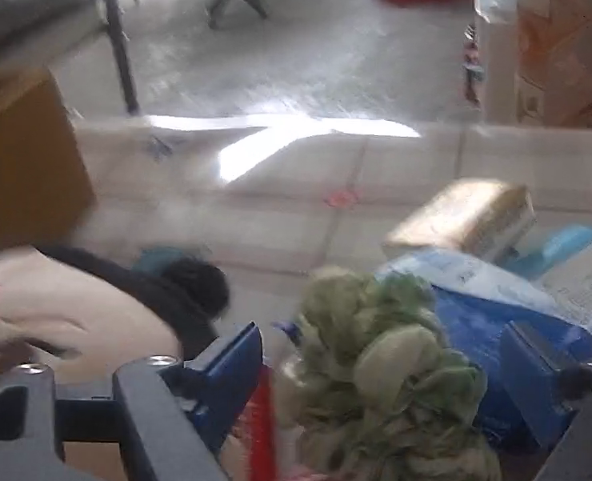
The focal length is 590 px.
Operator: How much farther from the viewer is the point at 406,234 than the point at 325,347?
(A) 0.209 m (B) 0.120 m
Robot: B
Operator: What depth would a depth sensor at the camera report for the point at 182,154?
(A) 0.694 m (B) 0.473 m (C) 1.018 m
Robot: B
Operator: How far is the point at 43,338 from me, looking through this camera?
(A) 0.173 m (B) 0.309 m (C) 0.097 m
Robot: A
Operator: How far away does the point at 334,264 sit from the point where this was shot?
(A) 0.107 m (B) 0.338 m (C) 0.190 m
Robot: B
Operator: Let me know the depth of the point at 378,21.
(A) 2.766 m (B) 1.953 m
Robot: B
